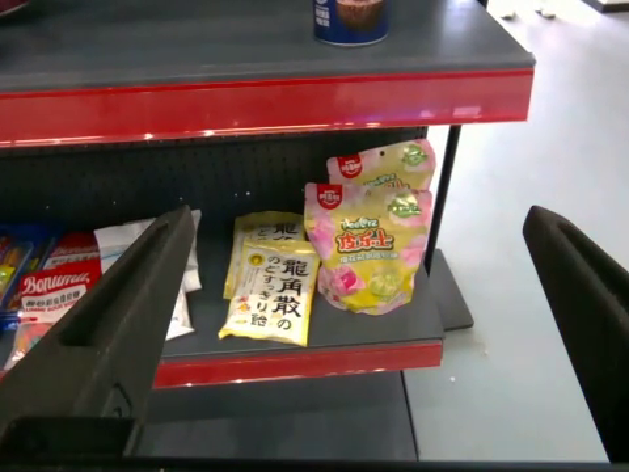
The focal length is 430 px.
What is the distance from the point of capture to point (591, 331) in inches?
3.67

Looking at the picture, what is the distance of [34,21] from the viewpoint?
1.461 feet

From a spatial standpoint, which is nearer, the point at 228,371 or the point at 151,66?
the point at 151,66

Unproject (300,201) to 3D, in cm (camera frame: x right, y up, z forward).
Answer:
(-2.5, 6.4, 80.3)

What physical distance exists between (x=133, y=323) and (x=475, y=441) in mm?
1104

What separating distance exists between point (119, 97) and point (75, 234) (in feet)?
1.896

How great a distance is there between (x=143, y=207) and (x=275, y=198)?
0.244 meters

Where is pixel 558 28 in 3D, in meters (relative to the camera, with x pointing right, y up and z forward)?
(1.396, 1.186, 2.401)

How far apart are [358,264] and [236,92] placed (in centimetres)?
34.6

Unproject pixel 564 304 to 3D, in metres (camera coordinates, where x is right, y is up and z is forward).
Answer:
(0.062, -0.017, 0.105)

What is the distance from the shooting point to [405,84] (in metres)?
0.325

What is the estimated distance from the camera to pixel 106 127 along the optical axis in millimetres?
329

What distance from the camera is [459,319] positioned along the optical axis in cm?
121.5

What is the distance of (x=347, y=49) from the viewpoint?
0.352 m

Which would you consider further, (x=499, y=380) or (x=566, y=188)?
(x=566, y=188)

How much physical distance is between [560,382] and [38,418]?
1281 mm

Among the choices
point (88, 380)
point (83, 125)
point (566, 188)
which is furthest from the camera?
point (566, 188)

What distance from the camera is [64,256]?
73.7 cm

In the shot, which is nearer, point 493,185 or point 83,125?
point 83,125

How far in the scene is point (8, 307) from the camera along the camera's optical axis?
682mm

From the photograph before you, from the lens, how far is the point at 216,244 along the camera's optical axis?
2.550 ft

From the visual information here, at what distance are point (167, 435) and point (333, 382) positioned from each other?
38.5 centimetres

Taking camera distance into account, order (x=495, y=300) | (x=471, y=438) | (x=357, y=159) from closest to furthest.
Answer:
(x=357, y=159), (x=471, y=438), (x=495, y=300)
